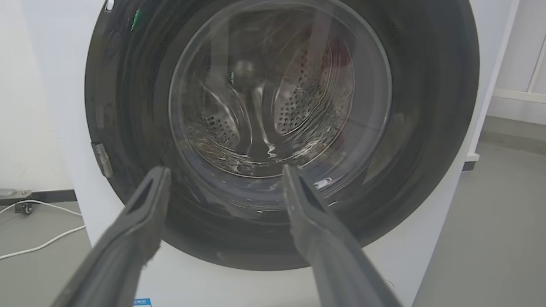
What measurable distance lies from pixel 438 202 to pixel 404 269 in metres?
0.154

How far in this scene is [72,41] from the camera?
30.7 centimetres

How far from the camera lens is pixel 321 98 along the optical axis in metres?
0.451

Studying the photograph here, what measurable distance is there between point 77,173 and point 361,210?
41.3cm

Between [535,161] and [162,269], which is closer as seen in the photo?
[162,269]

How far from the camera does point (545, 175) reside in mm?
1231

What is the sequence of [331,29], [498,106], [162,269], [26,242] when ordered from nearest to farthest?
1. [331,29]
2. [162,269]
3. [26,242]
4. [498,106]

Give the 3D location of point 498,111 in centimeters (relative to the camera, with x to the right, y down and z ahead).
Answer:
(115.7, -21.9, 162.5)

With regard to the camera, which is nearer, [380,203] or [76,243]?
[380,203]

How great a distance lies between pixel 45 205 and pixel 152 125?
0.948 metres

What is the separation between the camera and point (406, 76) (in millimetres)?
387

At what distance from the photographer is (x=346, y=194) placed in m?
0.458

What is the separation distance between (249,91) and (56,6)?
25.7cm

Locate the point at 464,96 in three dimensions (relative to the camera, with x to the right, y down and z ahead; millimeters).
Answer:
(237, -71, 391)

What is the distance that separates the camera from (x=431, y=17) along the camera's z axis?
34.7 cm

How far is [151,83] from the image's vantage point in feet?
1.110

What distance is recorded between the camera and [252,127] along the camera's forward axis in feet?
1.474

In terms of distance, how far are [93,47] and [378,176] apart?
406mm

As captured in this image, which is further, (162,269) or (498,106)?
(498,106)

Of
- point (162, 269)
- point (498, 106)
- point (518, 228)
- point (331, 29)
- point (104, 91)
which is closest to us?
point (104, 91)

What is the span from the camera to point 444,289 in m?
0.738

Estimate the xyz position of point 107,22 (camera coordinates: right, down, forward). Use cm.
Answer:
(-17.6, -14.1, 28.5)

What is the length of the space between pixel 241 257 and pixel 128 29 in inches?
13.74
